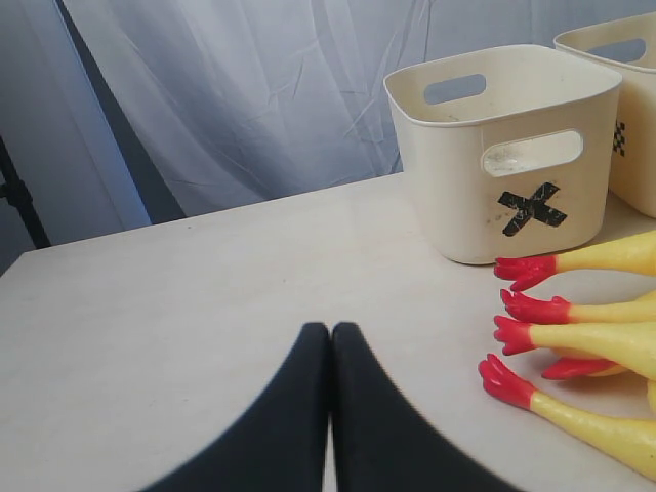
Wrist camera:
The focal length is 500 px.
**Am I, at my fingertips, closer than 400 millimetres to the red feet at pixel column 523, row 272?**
Yes.

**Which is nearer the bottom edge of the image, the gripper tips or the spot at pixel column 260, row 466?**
The spot at pixel column 260, row 466.

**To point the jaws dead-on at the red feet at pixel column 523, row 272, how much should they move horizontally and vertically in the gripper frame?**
Right by 126 millimetres, then down by 74 millimetres.

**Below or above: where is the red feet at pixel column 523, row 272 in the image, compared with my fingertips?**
Above.

